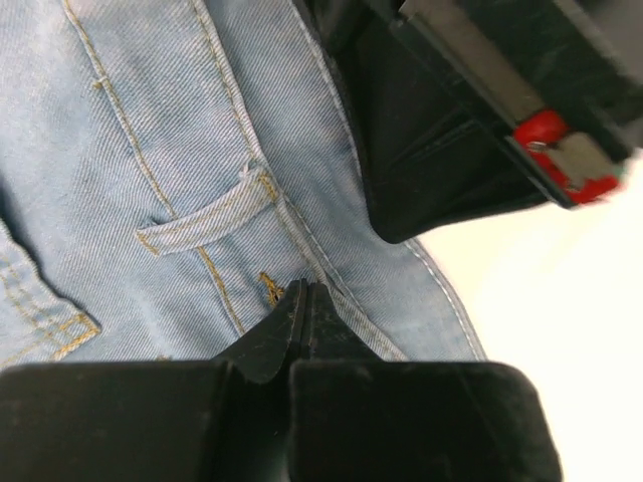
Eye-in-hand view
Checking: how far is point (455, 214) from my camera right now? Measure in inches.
3.9 in.

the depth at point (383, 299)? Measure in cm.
16.0 cm.

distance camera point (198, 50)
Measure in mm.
128 mm.

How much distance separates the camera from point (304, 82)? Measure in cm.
13.6 cm.

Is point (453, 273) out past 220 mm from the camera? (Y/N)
N.

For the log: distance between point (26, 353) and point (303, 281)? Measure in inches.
4.8 in.

